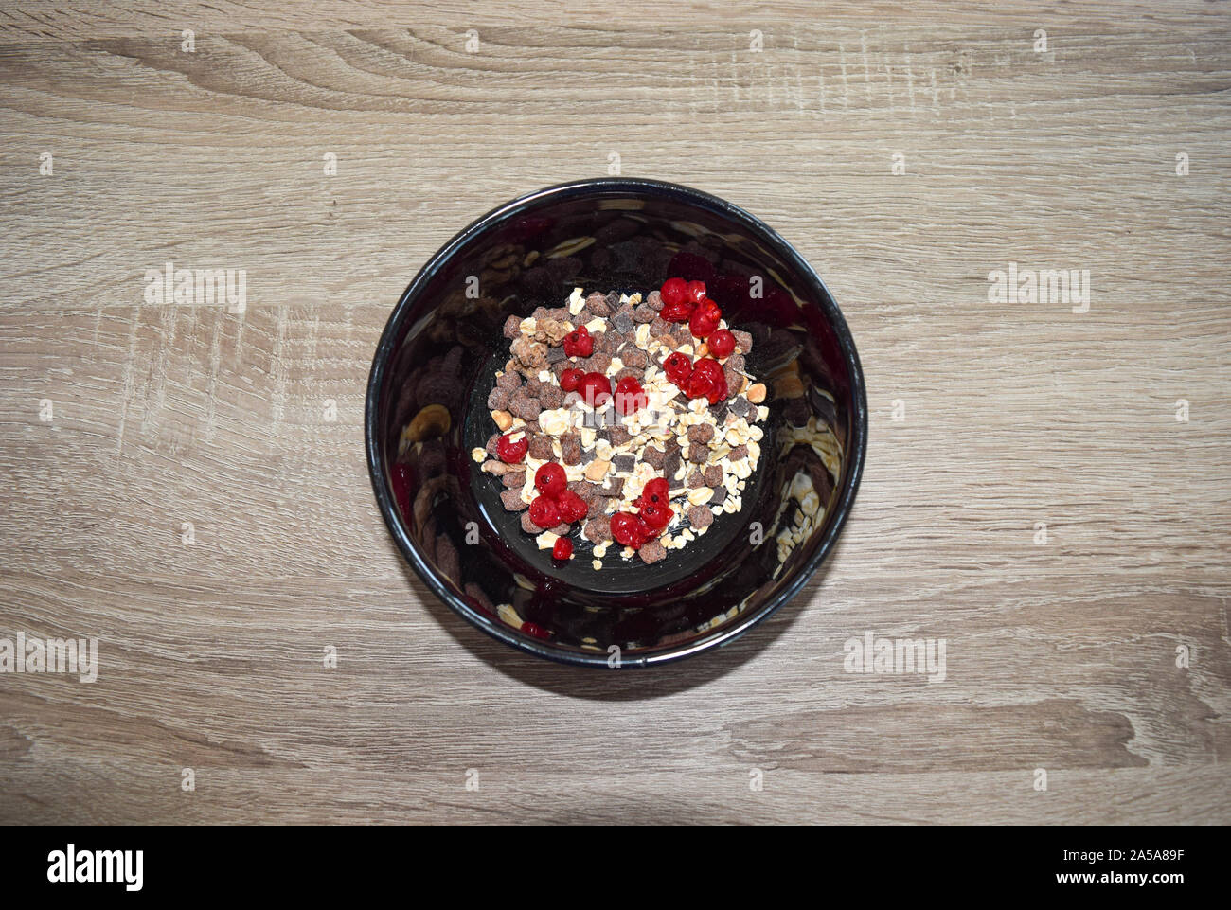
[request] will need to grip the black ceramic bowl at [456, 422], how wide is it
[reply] 15.0 centimeters.
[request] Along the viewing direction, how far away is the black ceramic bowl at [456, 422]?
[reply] 37.5 centimeters.
